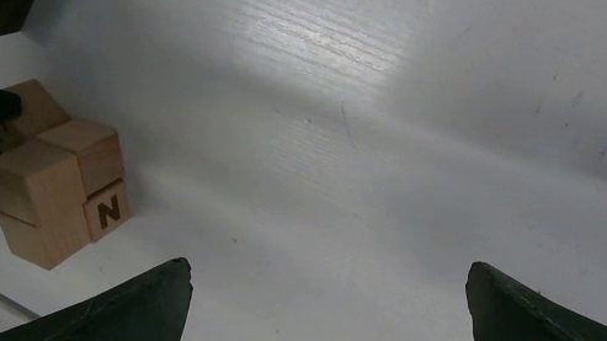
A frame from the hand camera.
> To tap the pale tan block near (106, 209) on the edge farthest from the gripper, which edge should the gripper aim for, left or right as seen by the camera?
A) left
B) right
A
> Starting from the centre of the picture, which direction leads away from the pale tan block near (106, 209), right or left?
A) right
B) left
A
